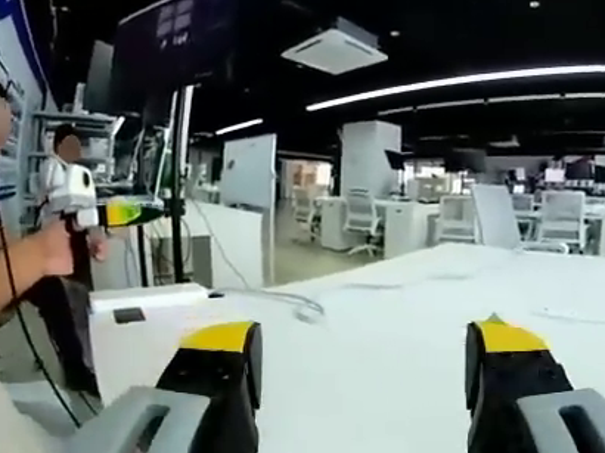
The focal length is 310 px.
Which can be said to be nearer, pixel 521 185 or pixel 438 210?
pixel 438 210

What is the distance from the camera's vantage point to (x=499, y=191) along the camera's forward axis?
141.7 cm

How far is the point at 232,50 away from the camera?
0.80m

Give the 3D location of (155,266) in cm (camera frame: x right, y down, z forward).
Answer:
(-89.8, 26.0, 173.5)

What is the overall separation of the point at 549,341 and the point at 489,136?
4959 millimetres

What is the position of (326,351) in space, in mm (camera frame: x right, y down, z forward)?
(25, 162, 378)

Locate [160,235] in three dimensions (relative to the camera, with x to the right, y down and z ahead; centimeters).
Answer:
(-84.9, 7.4, 171.3)

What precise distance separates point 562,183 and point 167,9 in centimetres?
559.3

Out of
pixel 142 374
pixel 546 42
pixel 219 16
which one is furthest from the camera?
pixel 546 42

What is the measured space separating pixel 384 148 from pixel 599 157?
151.08 inches

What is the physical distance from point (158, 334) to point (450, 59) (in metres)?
4.20

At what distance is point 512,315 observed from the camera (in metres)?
0.43

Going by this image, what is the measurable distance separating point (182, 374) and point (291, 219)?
5.20m

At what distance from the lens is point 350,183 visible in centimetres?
484.1

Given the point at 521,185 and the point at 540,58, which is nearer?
the point at 540,58

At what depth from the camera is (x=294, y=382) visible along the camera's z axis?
1.015 feet

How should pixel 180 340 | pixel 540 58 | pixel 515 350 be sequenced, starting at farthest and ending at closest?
pixel 540 58 → pixel 180 340 → pixel 515 350

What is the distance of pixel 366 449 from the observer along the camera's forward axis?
204mm

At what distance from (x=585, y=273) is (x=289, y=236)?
15.699ft

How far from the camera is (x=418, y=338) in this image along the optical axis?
1.312 ft

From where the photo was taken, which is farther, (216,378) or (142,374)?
(142,374)

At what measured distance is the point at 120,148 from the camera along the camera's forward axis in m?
3.97

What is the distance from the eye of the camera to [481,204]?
1.27m
